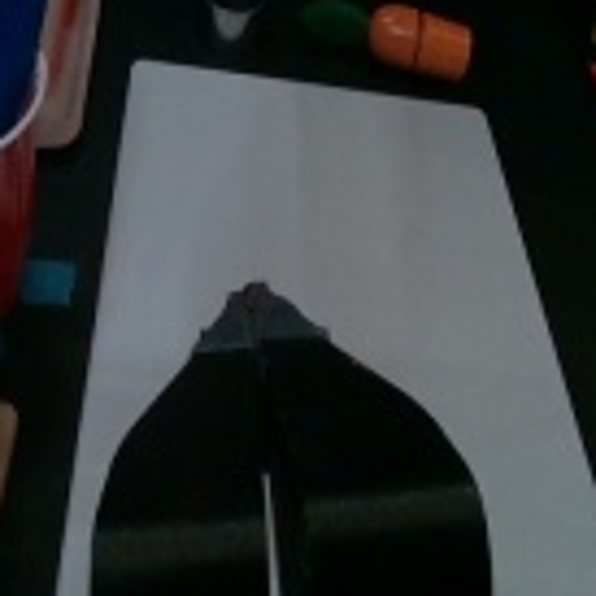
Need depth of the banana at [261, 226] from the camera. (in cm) I don't see any banana in this image.
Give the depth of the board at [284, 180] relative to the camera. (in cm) It's roughly 43.6 cm from the lens.
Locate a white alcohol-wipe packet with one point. I can't answer that: there isn't a white alcohol-wipe packet in the photo.
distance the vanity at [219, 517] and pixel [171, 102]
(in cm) I can't spot any vanity.
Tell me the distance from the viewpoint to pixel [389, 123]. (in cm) About 48.0 cm.
